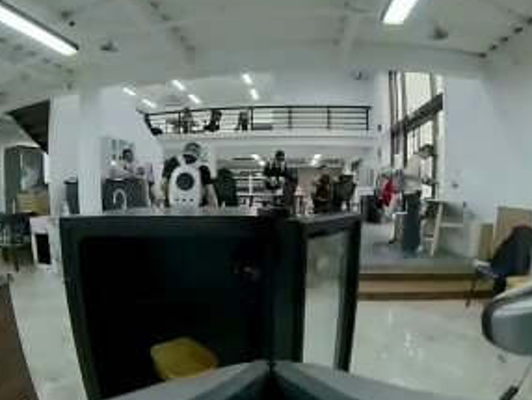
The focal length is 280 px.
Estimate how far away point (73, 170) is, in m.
3.841
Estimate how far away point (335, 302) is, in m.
0.679
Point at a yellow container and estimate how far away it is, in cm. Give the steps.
Location: (183, 360)
Endpoints: (155, 366), (207, 350)
Size in the image = √((207 - 155)² + (366 - 350)²) = 54 px
Actual size ≈ 12.8 cm
Distance = focal length × actual size / size in the image = 280 × 12.8 / 54 = 66.4 cm
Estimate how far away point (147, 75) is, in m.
3.427
